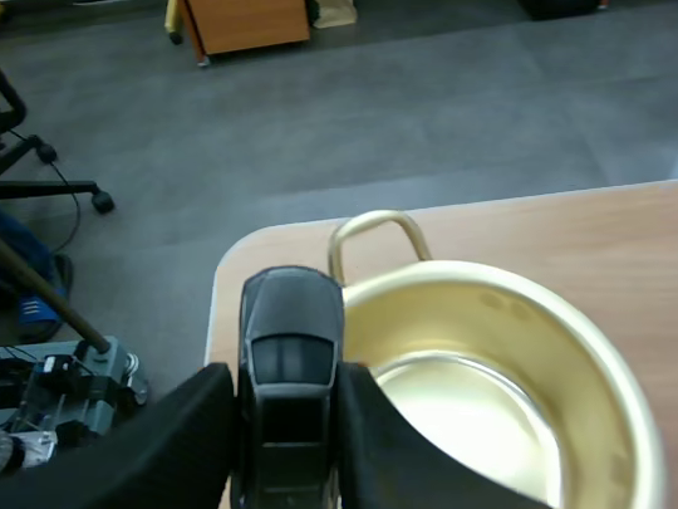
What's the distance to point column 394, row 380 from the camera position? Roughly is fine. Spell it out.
twenty-nine centimetres
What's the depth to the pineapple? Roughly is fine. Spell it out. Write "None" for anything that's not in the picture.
None
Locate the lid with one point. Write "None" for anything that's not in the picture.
None
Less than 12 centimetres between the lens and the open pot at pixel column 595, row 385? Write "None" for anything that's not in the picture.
no
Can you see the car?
yes
